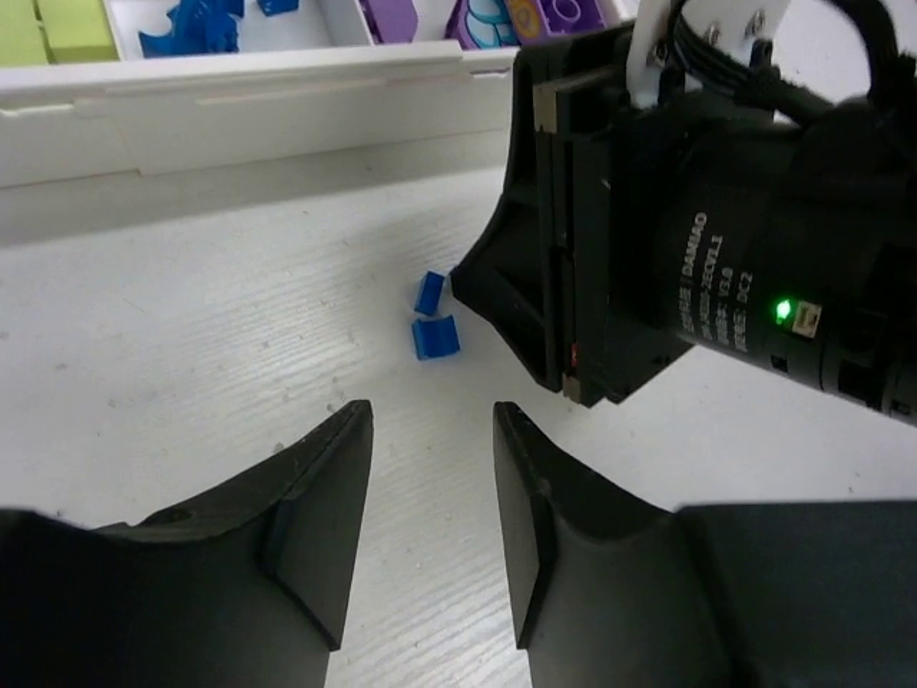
1. Which word, left or right, makes 'the lime-green brick seen at (78,32) is not to the ___ of the gripper' false from the camera's view?
[A] right [B] left
B
2. Which image direction, left or right, takes a centred tool away from the lime-green brick seen at (78,32)?
[A] right [B] left
A
3. Which of the small blue lego seen at (434,336) or the lime-green brick seen at (78,32) would a wiper moving downward from the image's top border reach sooner?
[A] the lime-green brick [B] the small blue lego
A
